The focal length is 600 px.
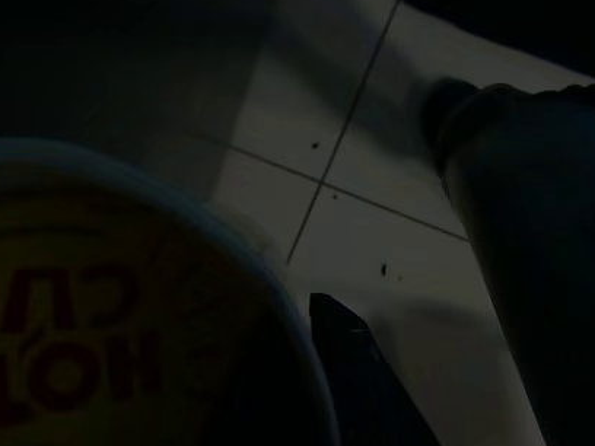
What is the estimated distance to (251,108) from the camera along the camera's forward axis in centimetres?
63.8

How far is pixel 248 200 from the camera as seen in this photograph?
0.672 metres

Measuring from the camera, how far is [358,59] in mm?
622

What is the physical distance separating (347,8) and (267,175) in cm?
19.1

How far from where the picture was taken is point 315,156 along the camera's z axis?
2.147 ft

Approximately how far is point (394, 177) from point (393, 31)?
0.150 meters

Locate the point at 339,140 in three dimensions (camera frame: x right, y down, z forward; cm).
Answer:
(4.4, -8.8, 64.8)

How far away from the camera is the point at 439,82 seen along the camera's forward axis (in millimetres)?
624

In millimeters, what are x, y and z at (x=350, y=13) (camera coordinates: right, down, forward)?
(53, -210, 609)

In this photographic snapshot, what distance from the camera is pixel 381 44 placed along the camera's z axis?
61.6cm

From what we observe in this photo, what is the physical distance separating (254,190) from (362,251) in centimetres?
14.1

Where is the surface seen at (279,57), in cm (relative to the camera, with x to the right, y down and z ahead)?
(-1.9, -17.0, 62.1)

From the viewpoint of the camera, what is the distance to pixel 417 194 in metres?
0.660

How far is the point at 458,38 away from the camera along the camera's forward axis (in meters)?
0.610

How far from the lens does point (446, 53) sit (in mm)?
615
